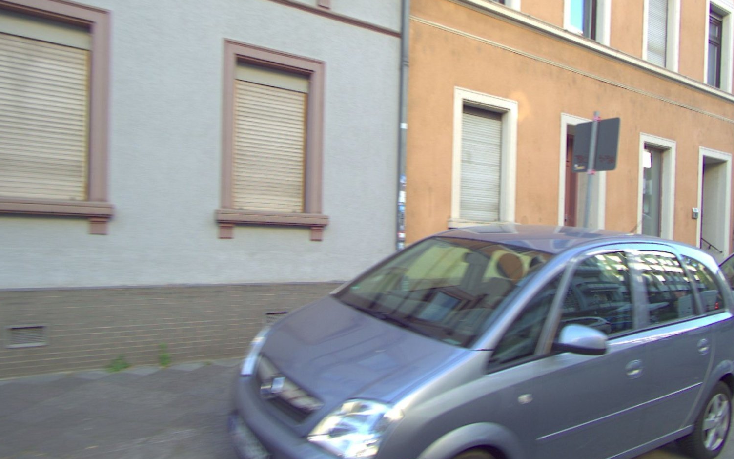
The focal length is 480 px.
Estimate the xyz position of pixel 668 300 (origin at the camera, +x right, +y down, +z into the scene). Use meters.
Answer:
(2.17, 0.49, 3.48)

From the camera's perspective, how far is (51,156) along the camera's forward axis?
481 cm

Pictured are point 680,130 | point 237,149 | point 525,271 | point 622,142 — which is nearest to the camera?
point 525,271

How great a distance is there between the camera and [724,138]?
1206 centimetres

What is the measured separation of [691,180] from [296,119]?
9.78 m

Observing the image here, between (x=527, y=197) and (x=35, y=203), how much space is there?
23.0ft

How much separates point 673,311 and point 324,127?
4.34 m

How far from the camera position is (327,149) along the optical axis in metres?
6.23

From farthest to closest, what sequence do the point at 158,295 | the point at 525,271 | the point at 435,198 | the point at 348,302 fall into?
1. the point at 435,198
2. the point at 158,295
3. the point at 348,302
4. the point at 525,271

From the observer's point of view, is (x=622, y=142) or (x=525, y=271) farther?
(x=622, y=142)

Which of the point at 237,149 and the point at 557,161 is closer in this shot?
the point at 237,149

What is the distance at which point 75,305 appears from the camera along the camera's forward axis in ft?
15.1

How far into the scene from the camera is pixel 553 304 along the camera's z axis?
109 inches

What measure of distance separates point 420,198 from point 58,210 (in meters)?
4.50

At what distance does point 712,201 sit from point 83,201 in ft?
44.7

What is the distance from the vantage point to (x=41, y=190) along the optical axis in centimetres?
476

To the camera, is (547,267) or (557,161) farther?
(557,161)

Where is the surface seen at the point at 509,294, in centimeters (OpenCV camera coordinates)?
(75, 33, 252)

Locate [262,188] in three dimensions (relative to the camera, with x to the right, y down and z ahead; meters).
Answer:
(-1.30, -0.49, 5.97)

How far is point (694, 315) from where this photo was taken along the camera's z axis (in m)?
3.44

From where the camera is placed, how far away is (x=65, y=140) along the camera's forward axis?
15.9 feet

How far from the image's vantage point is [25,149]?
4.66 m

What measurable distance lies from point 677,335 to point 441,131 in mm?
4682
